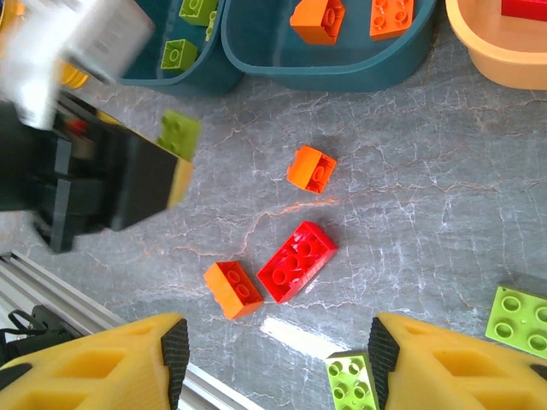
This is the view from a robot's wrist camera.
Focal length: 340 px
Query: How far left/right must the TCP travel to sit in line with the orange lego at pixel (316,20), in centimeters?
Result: Probably 3.1 cm right.
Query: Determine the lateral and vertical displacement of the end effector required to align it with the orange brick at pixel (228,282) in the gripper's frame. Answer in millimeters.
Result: Shift 42 mm left and 114 mm down.
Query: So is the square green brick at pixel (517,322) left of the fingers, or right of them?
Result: Looks like right.
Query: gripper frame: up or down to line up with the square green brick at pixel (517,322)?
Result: You'd move down.
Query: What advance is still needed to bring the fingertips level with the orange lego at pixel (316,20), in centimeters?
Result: Still 23.0 cm.
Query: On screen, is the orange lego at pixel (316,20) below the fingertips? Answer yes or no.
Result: No.
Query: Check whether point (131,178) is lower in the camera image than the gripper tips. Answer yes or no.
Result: No.
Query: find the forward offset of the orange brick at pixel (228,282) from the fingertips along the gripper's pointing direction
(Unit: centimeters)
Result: 15.9 cm along the approach axis.
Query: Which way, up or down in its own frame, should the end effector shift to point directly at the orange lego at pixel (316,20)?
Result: You'd move up.
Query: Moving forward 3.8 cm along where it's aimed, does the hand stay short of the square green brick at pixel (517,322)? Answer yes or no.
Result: Yes.
